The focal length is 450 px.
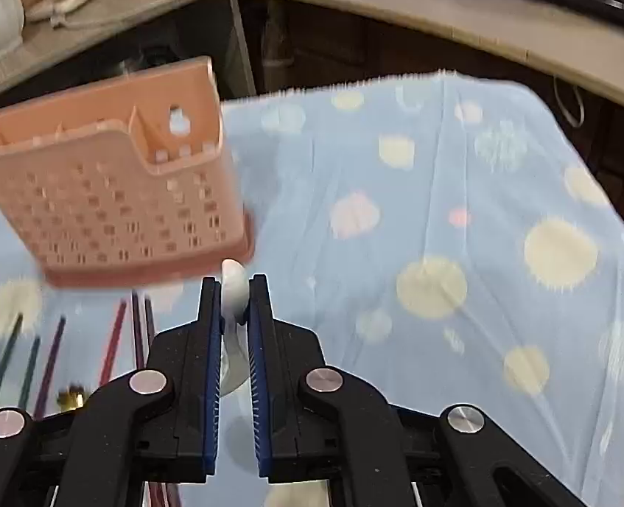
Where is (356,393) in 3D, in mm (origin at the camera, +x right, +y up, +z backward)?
(8, -23, -74)

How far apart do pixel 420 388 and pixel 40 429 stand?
244mm

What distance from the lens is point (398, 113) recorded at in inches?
17.12

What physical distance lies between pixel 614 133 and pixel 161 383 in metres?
0.72

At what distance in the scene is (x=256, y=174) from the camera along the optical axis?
1.357 ft

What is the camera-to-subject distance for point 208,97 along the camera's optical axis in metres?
0.29

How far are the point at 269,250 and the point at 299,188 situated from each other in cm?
7.1

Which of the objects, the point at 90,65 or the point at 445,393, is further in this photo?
the point at 90,65

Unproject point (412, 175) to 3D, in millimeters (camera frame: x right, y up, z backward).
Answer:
(90, 66, -392)

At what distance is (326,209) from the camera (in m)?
0.38

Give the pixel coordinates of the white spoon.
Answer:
[233,286]

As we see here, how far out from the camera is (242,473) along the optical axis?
0.818ft

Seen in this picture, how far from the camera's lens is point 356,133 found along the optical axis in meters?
0.43

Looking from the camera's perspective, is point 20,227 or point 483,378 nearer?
point 483,378

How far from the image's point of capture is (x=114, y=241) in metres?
0.32

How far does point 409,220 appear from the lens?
363 millimetres

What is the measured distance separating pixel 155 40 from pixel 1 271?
2.405 ft

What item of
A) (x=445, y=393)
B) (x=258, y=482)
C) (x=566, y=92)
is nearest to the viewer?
(x=258, y=482)
